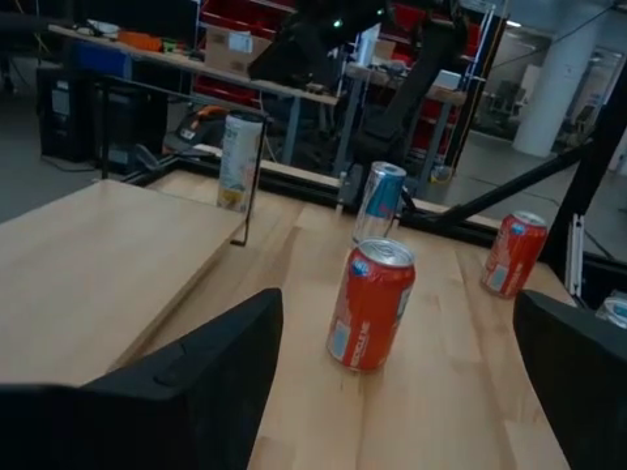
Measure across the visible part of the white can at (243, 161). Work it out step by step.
Real size ≈ 5.2 cm
Endpoints: (221, 158), (257, 164)
Apparent size = √((257 - 221)² + (164 - 158)²) = 36 px
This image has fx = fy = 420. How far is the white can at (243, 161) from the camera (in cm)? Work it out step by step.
Distance from the camera = focal length · real size / apparent size = 420 · 5.2 / 36 = 60.7 cm
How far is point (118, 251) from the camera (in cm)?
41.9
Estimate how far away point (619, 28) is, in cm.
436.2
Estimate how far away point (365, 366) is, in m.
0.41
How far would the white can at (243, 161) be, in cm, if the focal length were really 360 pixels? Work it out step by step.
Distance from the camera = focal length · real size / apparent size = 360 · 5.2 / 36 = 52.0 cm
